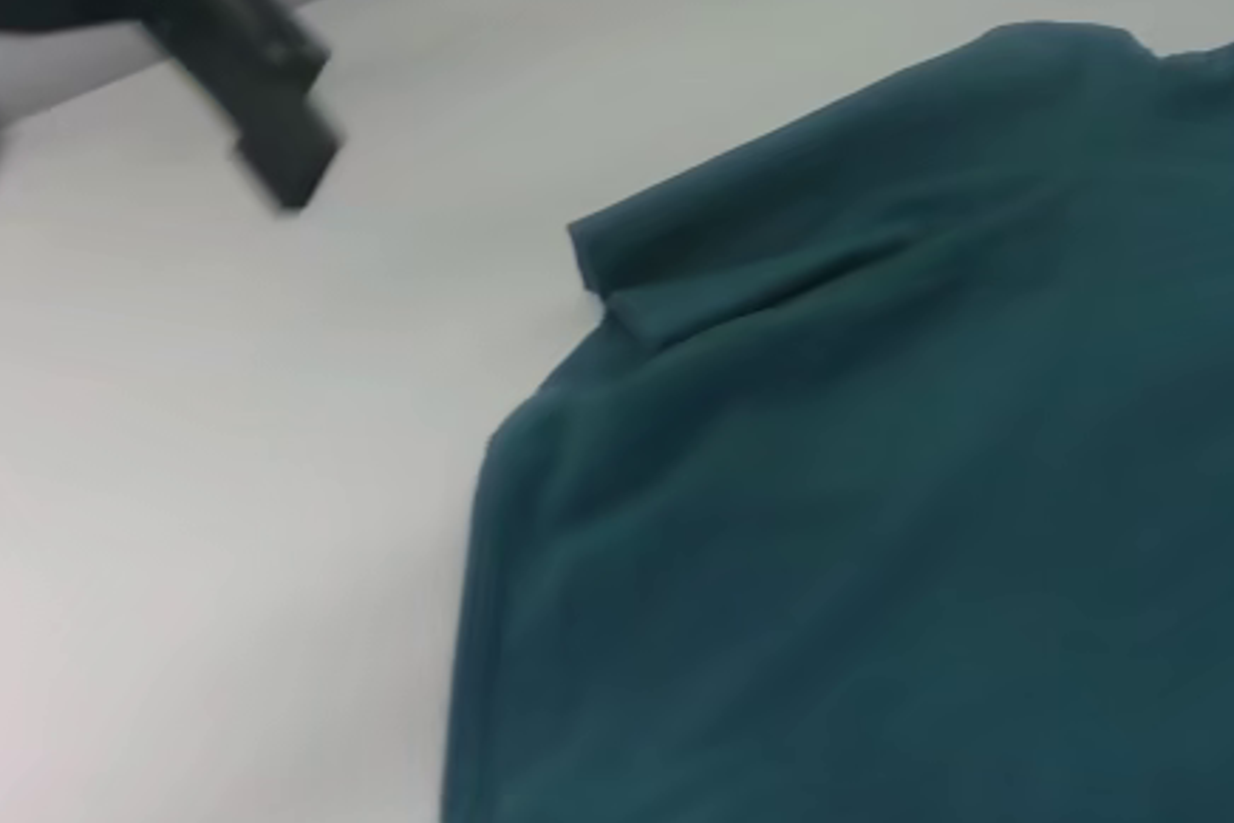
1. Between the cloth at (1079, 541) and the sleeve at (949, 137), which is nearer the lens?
The cloth, I think.
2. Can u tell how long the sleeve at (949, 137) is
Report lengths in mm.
My estimate is 195 mm.
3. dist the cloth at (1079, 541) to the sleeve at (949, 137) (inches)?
Somewhere around 6.6 in.
